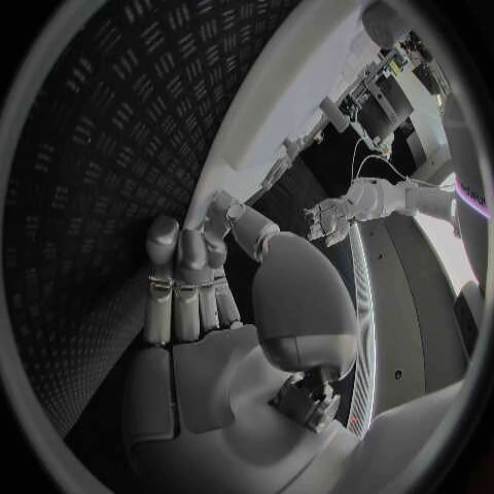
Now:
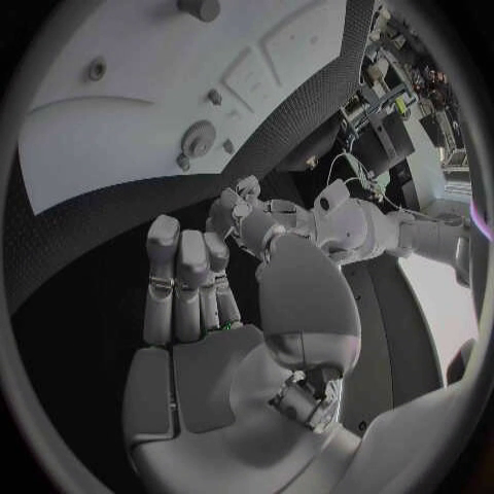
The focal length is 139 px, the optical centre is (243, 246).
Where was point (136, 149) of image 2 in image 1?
[251, 184]
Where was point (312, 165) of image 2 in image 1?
[319, 139]
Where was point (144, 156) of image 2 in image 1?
[250, 187]
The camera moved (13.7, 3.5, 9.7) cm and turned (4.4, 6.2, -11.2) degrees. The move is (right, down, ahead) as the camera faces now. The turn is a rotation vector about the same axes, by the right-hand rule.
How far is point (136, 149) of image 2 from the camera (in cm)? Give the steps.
Same point in image 1: (251, 184)
Lens distortion: too large to triangulate
Depth by eye ≈ 12.6 cm
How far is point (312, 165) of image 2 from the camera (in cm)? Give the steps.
Same point in image 1: (319, 139)
Lens distortion: too large to triangulate
Depth by eye ≈ 147.8 cm
